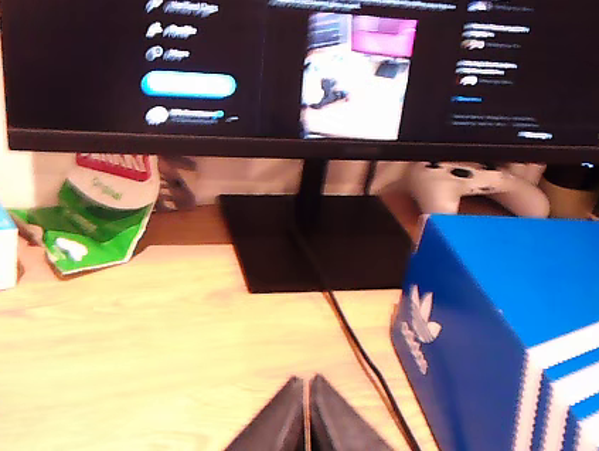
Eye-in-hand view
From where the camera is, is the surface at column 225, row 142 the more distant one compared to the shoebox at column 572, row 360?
yes
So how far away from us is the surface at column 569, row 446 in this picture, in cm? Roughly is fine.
The depth is 28 cm.
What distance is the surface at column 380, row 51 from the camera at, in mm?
Its depth is about 520 mm.
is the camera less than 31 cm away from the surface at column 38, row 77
no
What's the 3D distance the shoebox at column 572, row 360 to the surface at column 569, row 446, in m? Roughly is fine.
Estimated: 0.05 m.
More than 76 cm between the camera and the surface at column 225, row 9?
no
